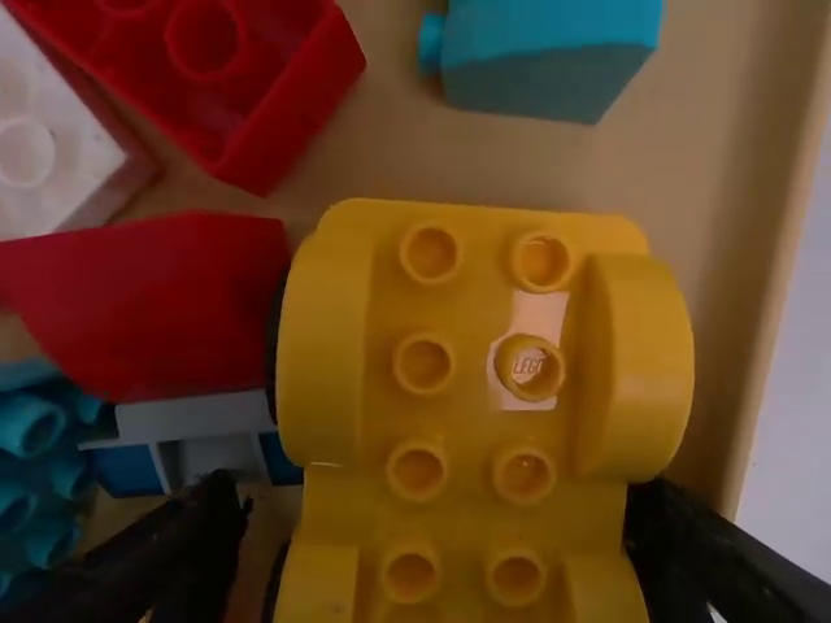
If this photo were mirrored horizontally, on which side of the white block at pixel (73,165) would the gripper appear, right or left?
left
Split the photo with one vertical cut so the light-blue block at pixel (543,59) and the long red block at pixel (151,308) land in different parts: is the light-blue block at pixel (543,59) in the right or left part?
right
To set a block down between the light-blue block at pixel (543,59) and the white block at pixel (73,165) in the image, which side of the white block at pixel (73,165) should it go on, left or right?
right
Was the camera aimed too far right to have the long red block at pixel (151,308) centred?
yes
